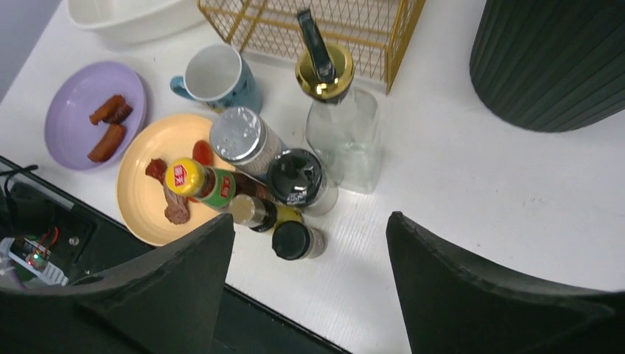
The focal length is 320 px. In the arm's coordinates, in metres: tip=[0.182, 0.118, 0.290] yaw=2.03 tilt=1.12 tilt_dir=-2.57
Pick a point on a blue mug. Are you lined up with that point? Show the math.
Blue mug: pixel (217, 82)
Going straight down, the gripper lands at: (362, 240)
Gap right in the picture ≈ -0.192 m
Gap up in the picture ≈ 0.223 m
Picture right, in the arm's axes = (cos(yaw), sin(yaw)) = (cos(2.03), sin(2.03)) = (-0.443, 0.896)
Picture up, in the arm's axes = (-sin(yaw), cos(yaw)) = (-0.896, -0.443)
Move = gap right × picture right + gap up × picture up = -0.192 × (-0.443, 0.896) + 0.223 × (-0.896, -0.443) = (-0.115, -0.271) m
Goal = tip + move = (0.182, 0.118) + (-0.115, -0.271) = (0.067, -0.153) m
Length of the move = √((-0.115)² + (-0.271)²) = 0.294 m
Lined up (within 0.02 m)? 0.294 ≥ 0.02, so no
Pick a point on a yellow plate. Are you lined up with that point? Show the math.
Yellow plate: pixel (166, 140)
Going straight down, the gripper lands at: (362, 240)
Gap right in the picture ≈ -0.300 m
Gap up in the picture ≈ 0.160 m
Picture right, in the arm's axes = (cos(yaw), sin(yaw)) = (cos(2.03), sin(2.03)) = (-0.443, 0.896)
Picture up, in the arm's axes = (-sin(yaw), cos(yaw)) = (-0.896, -0.443)
Move = gap right × picture right + gap up × picture up = -0.300 × (-0.443, 0.896) + 0.160 × (-0.896, -0.443) = (-0.010, -0.340) m
Goal = tip + move = (0.182, 0.118) + (-0.010, -0.340) = (0.172, -0.222) m
Length of the move = √((-0.010)² + (-0.340)²) = 0.340 m
Lined up (within 0.02 m)? 0.340 ≥ 0.02, so no
